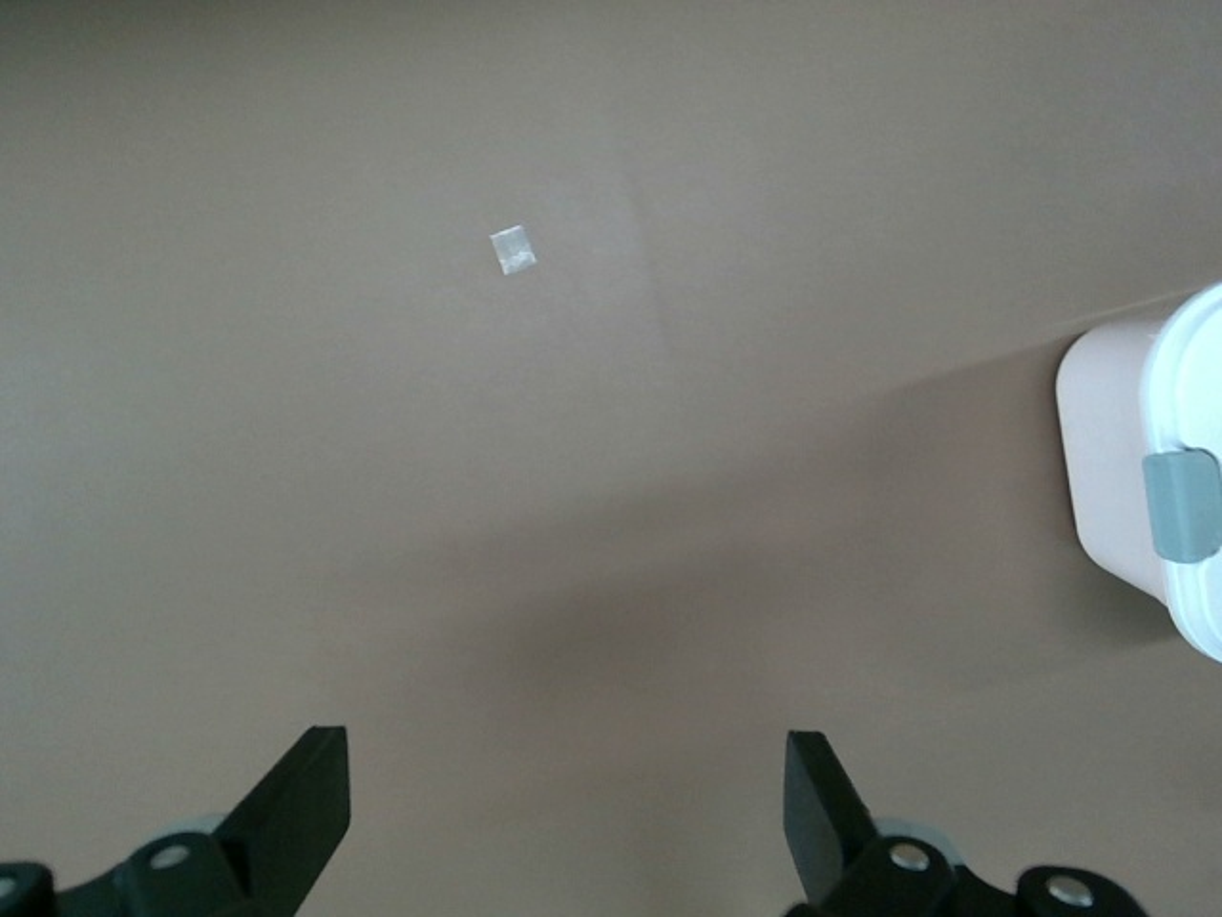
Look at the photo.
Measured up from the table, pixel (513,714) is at 0in.
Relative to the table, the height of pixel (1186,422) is 5in.
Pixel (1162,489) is 6in above the table.
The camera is 21in above the table.
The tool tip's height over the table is 15in.
